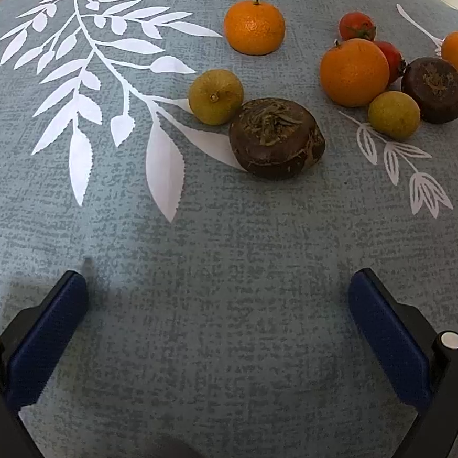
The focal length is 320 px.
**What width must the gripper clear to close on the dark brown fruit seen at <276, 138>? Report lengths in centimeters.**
Looks like 4 cm.

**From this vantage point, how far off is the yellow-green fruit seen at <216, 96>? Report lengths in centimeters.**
The camera is 14 cm from the yellow-green fruit seen at <216, 96>.

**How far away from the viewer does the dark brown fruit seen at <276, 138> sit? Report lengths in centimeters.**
Close to 13 cm.

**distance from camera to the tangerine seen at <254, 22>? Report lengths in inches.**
I'd estimate 7 in.

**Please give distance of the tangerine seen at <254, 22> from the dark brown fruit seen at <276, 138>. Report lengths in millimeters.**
Estimated: 96 mm.

